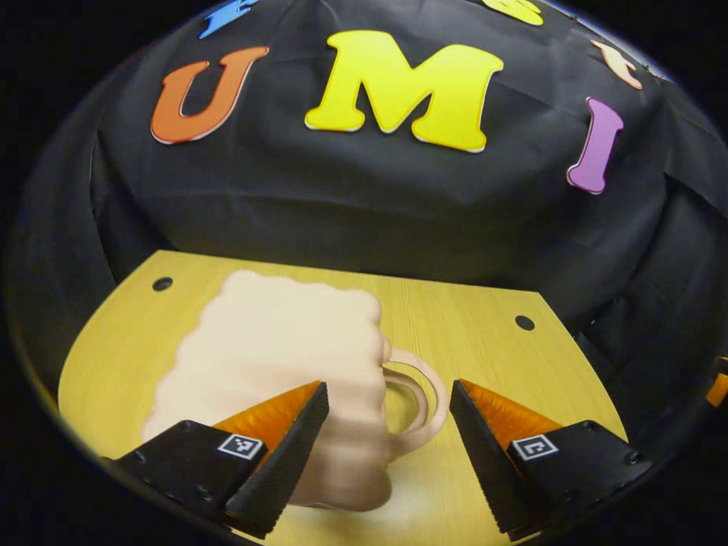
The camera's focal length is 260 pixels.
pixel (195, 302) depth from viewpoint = 40 centimeters.
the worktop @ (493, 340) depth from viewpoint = 41 centimeters.
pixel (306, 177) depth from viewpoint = 42 centimeters.
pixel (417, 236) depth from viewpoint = 49 centimeters.
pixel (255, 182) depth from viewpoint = 43 centimeters.
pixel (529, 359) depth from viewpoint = 37 centimeters.
